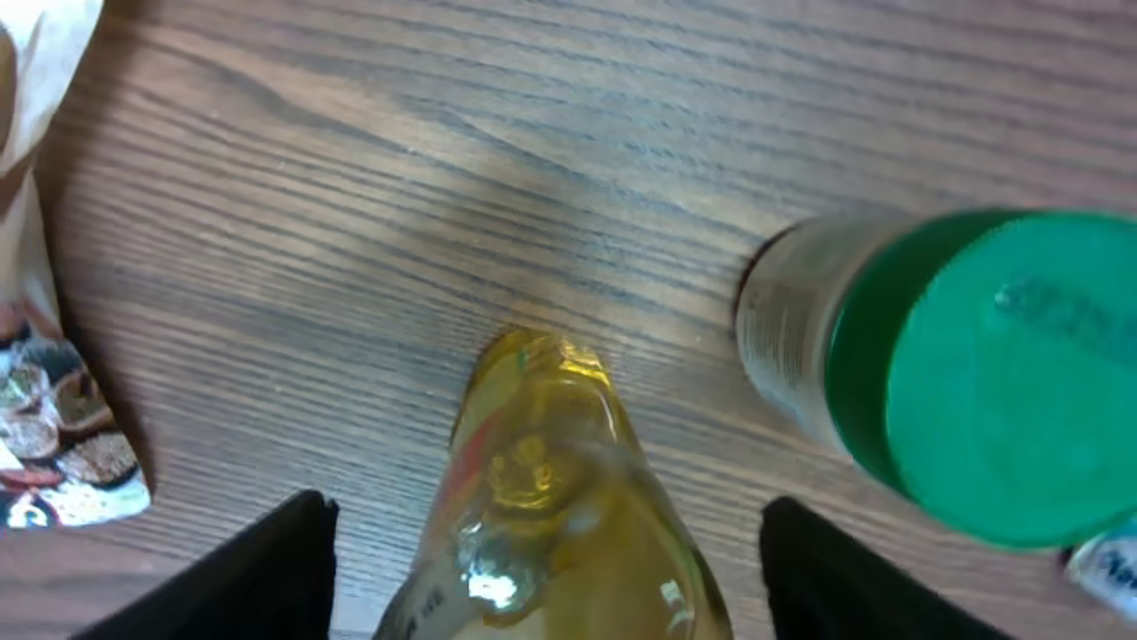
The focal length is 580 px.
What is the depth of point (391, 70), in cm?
17.1
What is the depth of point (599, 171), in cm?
17.8
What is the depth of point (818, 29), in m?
0.176
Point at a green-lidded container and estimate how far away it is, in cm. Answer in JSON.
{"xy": [937, 331], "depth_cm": 10.4}
